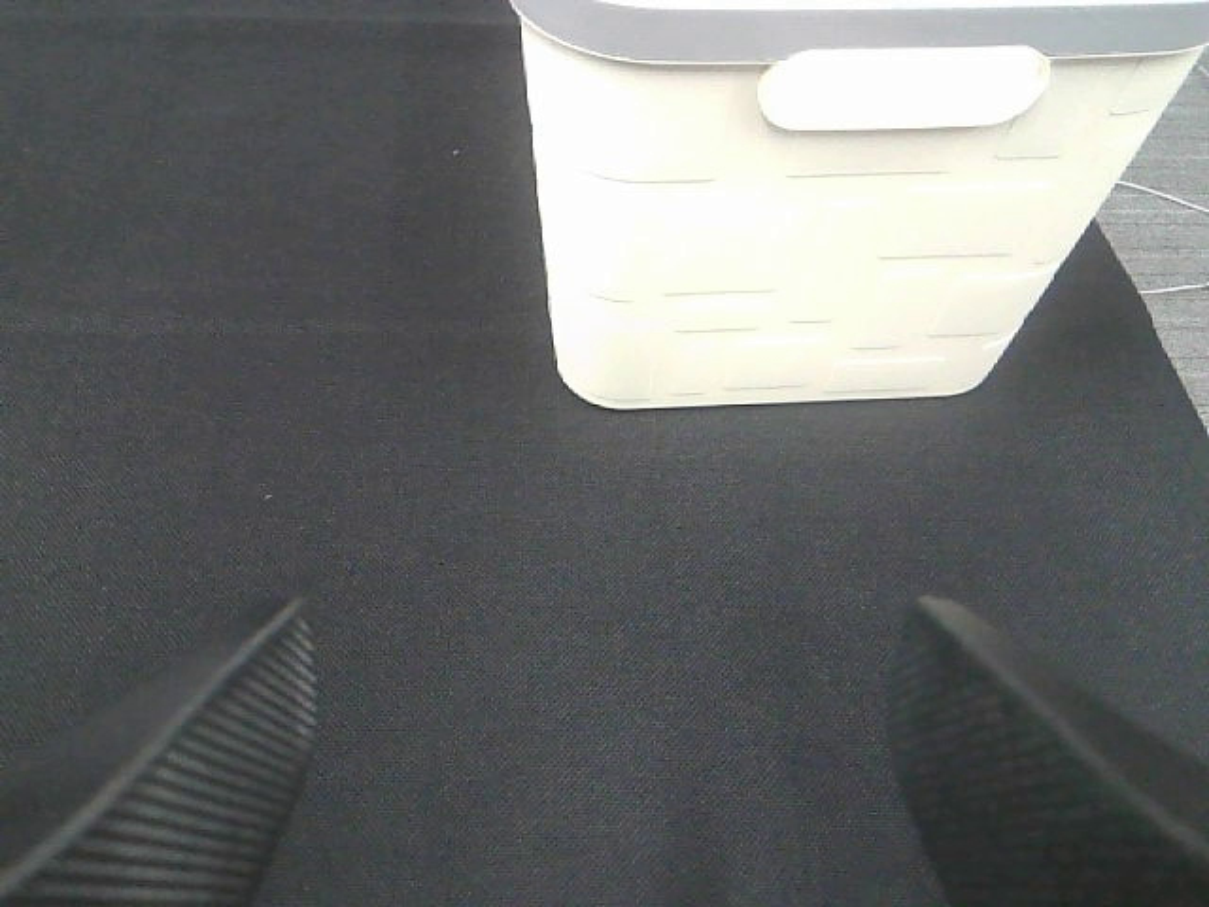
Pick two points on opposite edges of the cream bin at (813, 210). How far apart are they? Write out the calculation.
Actual size ≈ 20.2 cm
Opposite edges: (539, 205), (1100, 205)
Size in the image = 1100 - 539 = 561 px
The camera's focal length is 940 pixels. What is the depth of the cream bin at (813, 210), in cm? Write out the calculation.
Distance = focal length * actual size / size in the image = 940 * 20.2 / 561 = 33.8 cm
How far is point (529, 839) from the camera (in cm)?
31.5
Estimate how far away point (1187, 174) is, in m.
0.58
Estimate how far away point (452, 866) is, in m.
0.31
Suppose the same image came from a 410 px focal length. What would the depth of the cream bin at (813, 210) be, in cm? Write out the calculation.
Distance = focal length * actual size / size in the image = 410 * 20.2 / 561 = 14.8 cm
